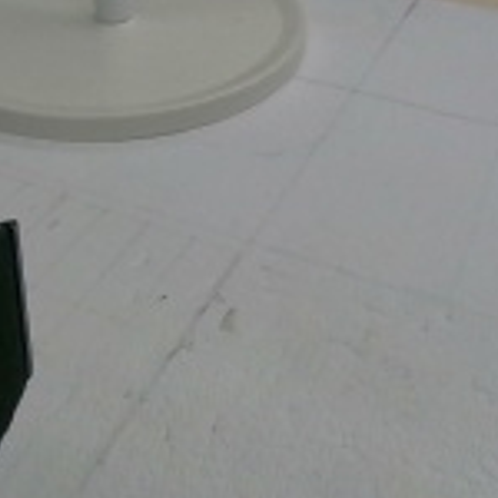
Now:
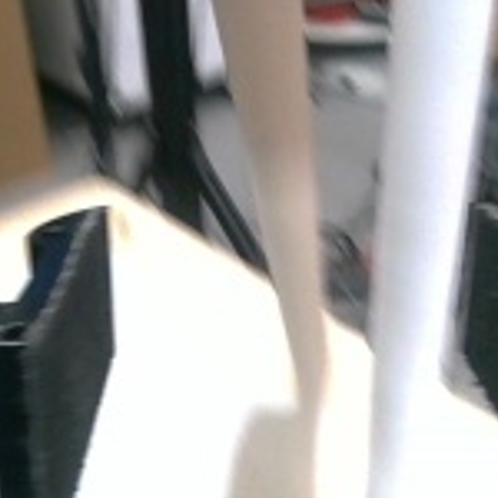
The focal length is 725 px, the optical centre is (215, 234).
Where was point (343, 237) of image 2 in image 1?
hidden
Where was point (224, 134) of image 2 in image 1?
out of view
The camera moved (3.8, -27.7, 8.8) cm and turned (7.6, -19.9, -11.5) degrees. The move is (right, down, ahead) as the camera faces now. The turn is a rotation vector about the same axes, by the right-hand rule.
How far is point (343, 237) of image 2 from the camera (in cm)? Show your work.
In image 1: hidden, so can't triangulate
Estimated depth ≈ 183.9 cm
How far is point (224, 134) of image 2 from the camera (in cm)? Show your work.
In image 1: out of view, so can't triangulate
Estimated depth ≈ 236.9 cm
